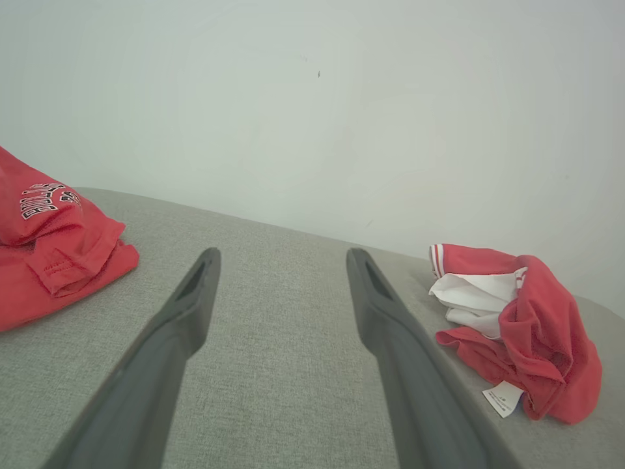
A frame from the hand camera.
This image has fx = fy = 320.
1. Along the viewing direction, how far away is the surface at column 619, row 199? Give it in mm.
~746 mm
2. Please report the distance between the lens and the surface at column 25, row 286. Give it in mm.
~211 mm
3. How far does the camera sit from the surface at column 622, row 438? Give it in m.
~0.302 m
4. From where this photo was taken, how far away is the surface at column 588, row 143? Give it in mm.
~683 mm
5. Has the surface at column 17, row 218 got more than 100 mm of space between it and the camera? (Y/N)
Y
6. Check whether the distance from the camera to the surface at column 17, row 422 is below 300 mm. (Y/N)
Y
